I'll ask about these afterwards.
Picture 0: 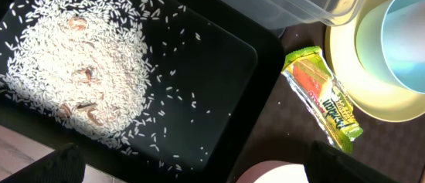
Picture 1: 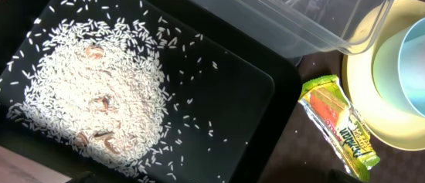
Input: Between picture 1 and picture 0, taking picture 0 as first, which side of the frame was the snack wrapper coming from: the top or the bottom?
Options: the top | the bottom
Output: the top
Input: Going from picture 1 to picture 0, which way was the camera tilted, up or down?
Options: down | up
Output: down
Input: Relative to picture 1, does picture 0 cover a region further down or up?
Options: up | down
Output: down
